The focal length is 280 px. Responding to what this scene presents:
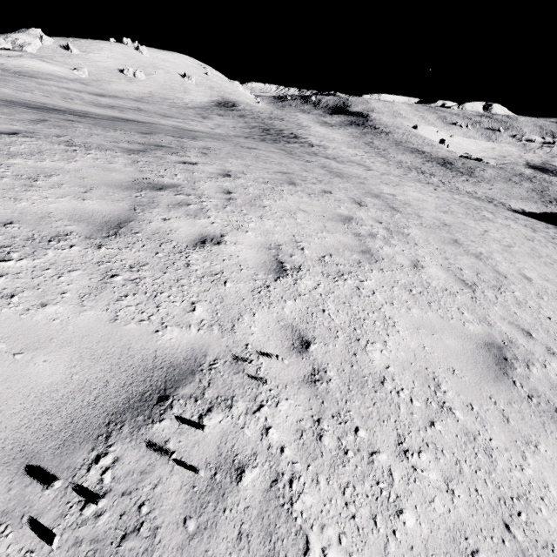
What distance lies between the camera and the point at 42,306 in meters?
2.27

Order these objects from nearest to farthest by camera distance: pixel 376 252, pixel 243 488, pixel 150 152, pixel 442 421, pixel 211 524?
pixel 211 524 < pixel 243 488 < pixel 442 421 < pixel 376 252 < pixel 150 152

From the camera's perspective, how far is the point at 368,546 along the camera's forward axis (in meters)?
1.60

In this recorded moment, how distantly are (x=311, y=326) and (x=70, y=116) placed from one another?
12887mm

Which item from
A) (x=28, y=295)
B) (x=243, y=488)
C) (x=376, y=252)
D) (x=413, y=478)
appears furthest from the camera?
(x=376, y=252)

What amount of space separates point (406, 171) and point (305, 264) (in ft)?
154

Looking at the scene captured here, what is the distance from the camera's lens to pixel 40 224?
10.4 feet

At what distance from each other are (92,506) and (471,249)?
387 inches

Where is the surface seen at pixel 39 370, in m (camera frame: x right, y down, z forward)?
(-1.60, 0.62, 1.87)

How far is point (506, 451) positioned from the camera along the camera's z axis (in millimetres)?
2441

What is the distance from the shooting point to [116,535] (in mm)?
1349

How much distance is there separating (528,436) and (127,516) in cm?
340

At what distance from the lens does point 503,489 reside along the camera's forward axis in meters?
2.13

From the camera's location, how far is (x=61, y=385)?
183cm

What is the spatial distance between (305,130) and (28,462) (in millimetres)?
77796

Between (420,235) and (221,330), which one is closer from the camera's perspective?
(221,330)

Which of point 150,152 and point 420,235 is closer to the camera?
point 150,152

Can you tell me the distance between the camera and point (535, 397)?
3188mm

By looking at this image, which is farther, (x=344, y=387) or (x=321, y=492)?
(x=344, y=387)

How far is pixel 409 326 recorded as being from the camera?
363cm

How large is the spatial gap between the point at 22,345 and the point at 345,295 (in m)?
3.29

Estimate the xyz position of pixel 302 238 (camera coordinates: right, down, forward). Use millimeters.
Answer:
(426, -704, 4953)

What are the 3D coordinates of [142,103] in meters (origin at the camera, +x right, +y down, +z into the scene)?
(-27.88, -35.89, 57.00)
